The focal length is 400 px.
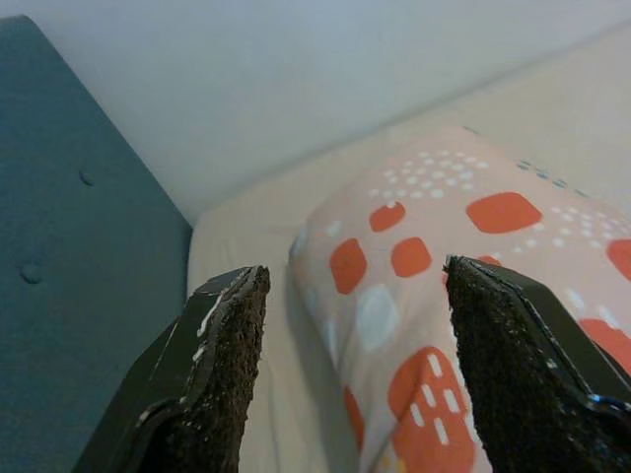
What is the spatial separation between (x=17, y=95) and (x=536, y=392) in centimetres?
67.2

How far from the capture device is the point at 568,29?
2.890 feet

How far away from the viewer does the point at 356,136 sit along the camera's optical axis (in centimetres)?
91.8

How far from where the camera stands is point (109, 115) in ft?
2.612

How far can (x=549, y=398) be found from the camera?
0.064m

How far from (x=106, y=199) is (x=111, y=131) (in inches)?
7.67

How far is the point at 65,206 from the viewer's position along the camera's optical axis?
1.714 feet

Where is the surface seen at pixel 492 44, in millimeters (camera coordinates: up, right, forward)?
(413, 376, 865)

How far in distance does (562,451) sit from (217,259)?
79.3cm

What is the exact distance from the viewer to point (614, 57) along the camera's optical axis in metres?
0.820

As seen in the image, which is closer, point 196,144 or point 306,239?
point 306,239

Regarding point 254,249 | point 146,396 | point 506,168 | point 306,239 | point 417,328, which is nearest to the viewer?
point 146,396

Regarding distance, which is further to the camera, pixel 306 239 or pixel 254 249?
pixel 254 249

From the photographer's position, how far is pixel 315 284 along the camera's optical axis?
49.9 cm

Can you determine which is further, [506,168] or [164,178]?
[164,178]

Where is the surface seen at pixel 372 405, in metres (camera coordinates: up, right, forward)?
(-0.142, 0.045, 0.337)

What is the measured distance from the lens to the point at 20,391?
0.349 m

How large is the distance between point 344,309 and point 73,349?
0.292 m

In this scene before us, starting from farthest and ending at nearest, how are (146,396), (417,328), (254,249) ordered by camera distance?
(254,249), (417,328), (146,396)

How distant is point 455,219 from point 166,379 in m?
0.382

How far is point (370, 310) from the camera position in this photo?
388 mm

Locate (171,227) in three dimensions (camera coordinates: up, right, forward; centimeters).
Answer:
(1.8, -29.9, 81.6)

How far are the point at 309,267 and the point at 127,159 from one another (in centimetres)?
46.7
